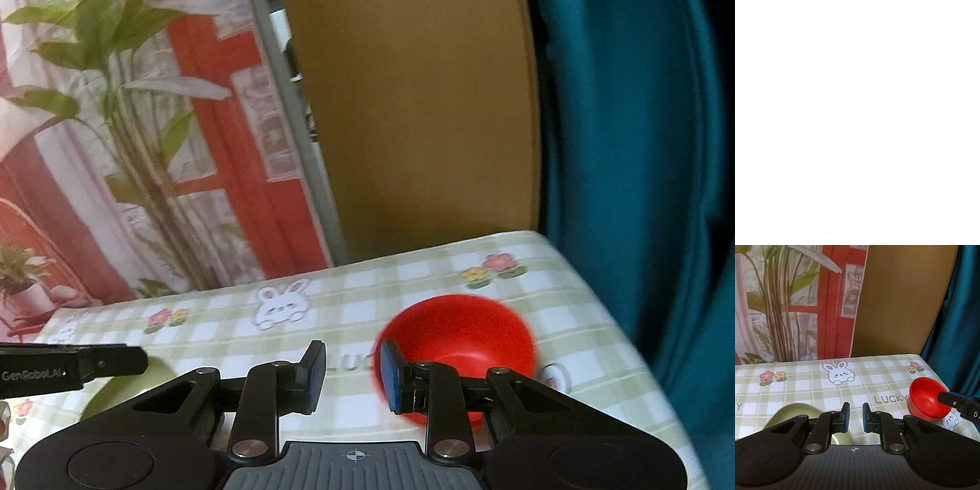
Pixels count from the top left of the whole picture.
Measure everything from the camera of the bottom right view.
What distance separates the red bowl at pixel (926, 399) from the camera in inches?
13.4 in
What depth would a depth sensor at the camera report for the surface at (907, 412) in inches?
12.5 in
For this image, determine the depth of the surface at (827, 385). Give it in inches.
13.5 in
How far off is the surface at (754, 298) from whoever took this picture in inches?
9.8 in
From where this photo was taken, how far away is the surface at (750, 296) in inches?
9.4 in
